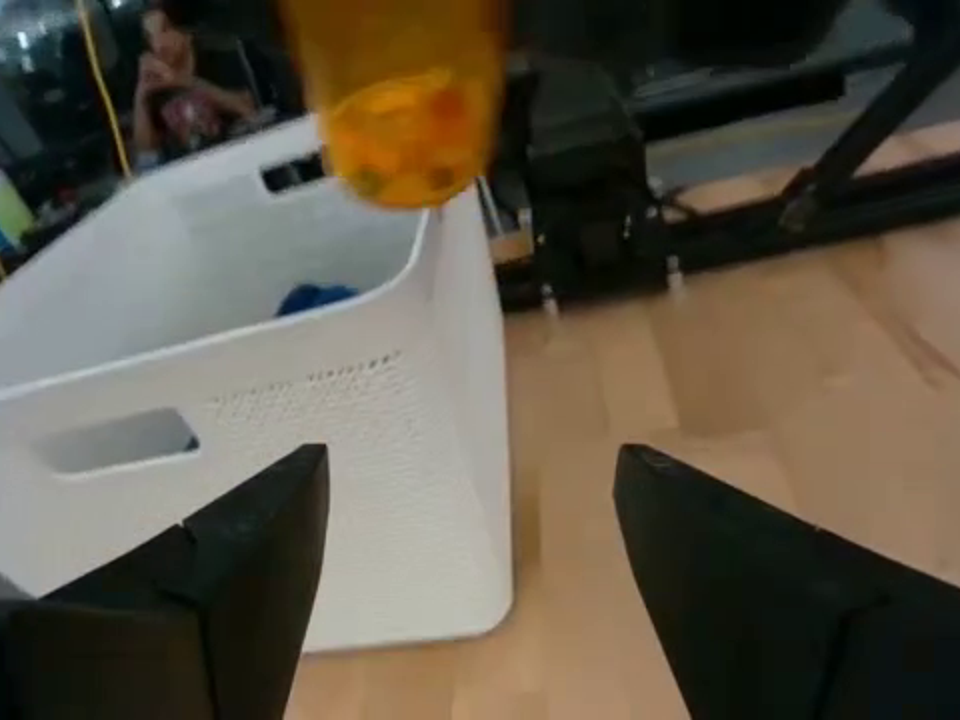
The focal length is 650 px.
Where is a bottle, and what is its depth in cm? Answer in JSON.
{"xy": [397, 57], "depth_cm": 11.2}
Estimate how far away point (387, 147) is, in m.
0.129
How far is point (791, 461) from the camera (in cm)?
36.9
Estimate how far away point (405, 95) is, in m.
0.118
